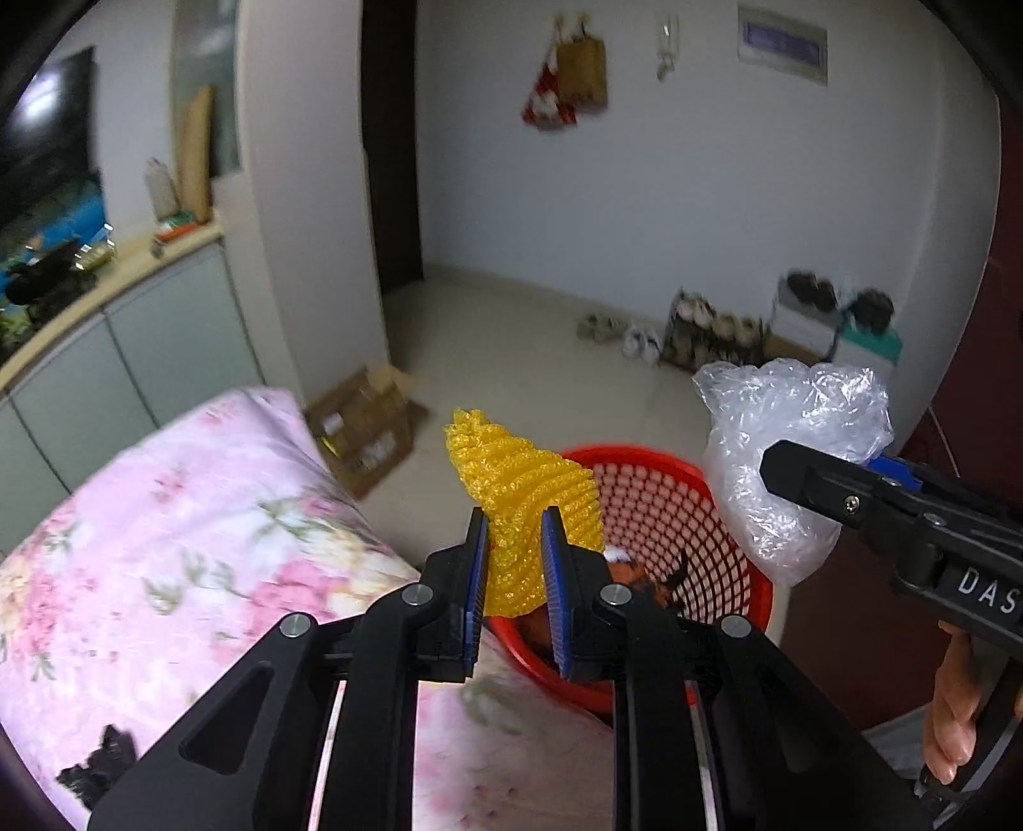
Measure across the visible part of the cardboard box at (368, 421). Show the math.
Real size ≈ 28.8 cm
Edges: (340, 384), (399, 462)
Apparent size = sqrt((399 - 340)^2 + (462 - 384)^2) = 98 px
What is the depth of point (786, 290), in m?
1.203
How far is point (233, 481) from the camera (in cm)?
24.7
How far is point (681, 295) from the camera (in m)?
1.530
